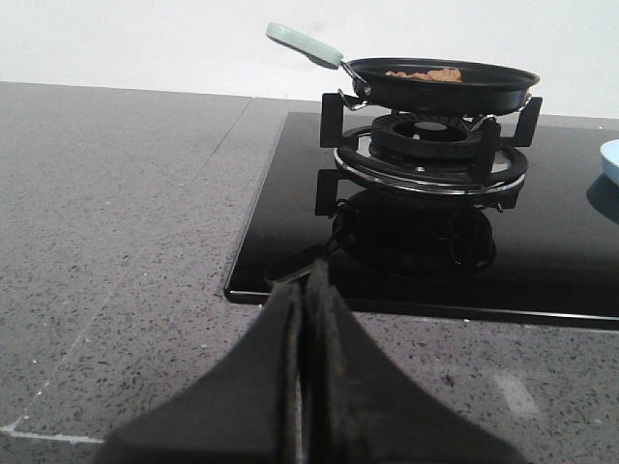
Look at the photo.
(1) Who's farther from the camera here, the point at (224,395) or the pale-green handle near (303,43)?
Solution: pale-green handle near (303,43)
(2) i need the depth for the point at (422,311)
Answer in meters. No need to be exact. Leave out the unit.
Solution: 0.25
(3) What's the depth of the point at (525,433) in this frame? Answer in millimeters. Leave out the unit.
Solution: 184
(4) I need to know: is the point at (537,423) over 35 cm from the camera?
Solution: nope
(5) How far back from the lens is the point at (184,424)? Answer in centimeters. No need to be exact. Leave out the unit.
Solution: 6
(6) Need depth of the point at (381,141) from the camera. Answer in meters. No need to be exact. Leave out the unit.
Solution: 0.43
